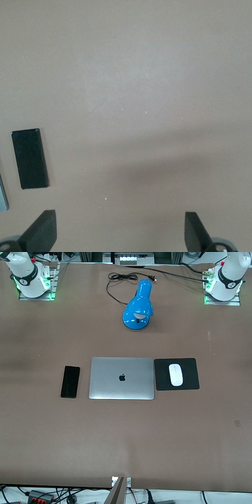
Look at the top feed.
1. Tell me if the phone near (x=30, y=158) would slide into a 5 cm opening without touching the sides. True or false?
false
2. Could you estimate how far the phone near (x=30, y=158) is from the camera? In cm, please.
Estimated at 57.1 cm.
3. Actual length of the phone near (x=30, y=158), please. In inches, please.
That's around 6.2 in.
